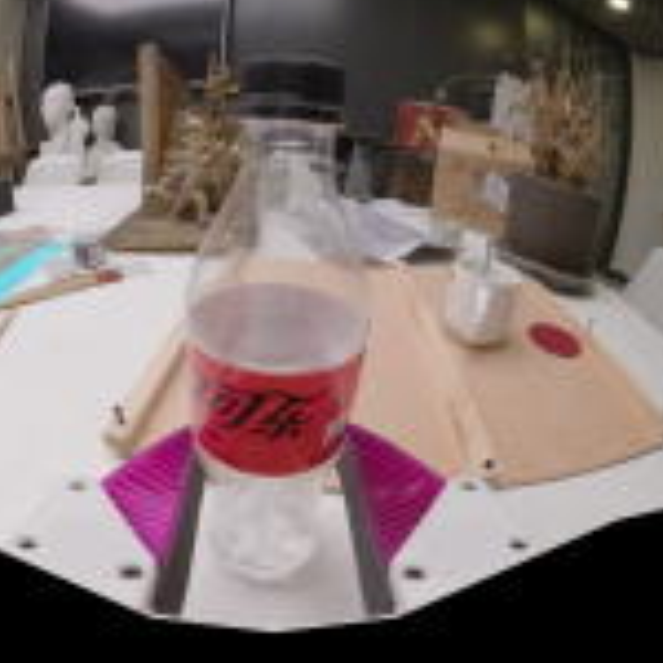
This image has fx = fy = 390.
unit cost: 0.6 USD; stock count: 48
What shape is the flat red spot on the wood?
Round
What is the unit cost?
0.6 USD
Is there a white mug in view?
Yes, there is a white mug.
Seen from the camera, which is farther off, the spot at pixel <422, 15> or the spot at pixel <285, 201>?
The spot at pixel <422, 15>, I'd say.
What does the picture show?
A gripper with purple ribbed parts is around a clear bottle with a red label on a white table, with a white mug, wooden boards and dried plants behind it.
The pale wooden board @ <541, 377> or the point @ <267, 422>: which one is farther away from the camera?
The pale wooden board is deeper.
